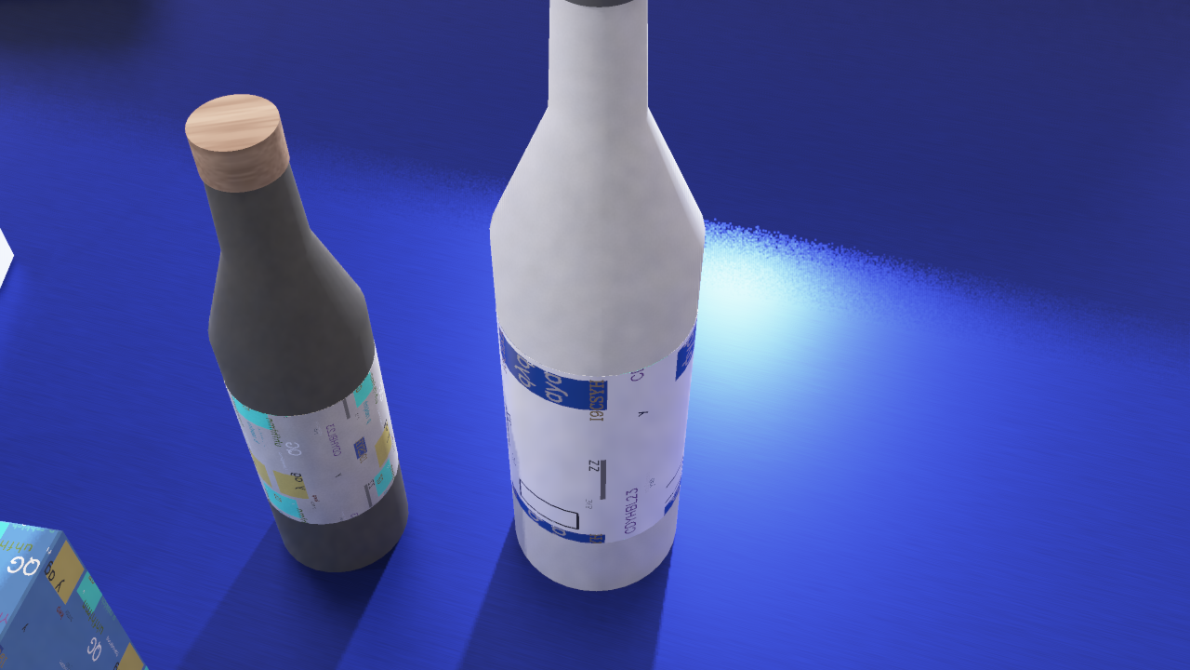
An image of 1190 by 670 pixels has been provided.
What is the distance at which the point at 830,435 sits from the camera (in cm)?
58.1

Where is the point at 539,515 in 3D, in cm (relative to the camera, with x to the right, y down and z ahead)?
(-2.3, 7.7, 49.3)

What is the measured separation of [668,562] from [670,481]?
6.2 centimetres

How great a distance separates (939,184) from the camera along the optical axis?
0.710 metres

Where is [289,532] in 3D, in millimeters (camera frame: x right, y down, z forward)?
(-135, 87, 514)

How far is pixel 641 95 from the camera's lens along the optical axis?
1.176ft

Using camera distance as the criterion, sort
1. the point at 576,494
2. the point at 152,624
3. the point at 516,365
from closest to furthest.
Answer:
1. the point at 516,365
2. the point at 576,494
3. the point at 152,624

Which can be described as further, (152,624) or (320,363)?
(152,624)

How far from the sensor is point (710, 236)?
0.678 m

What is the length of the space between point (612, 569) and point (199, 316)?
0.917 feet

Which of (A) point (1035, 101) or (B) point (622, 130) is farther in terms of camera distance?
(A) point (1035, 101)

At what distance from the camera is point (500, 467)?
56.8 cm

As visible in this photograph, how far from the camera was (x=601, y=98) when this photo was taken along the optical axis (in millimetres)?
350

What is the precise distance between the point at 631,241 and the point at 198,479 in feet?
0.962

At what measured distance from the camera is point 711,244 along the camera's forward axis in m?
0.674

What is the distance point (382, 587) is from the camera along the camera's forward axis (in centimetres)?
52.4

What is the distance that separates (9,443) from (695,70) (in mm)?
477

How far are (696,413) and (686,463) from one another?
0.105 ft

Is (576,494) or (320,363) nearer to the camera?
(320,363)

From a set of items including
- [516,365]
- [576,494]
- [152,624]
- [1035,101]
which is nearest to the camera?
[516,365]

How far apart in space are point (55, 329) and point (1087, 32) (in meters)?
0.699

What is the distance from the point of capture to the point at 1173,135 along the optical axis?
2.436 feet

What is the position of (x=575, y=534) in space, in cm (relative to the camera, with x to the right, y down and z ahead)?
(-0.8, 8.4, 49.0)
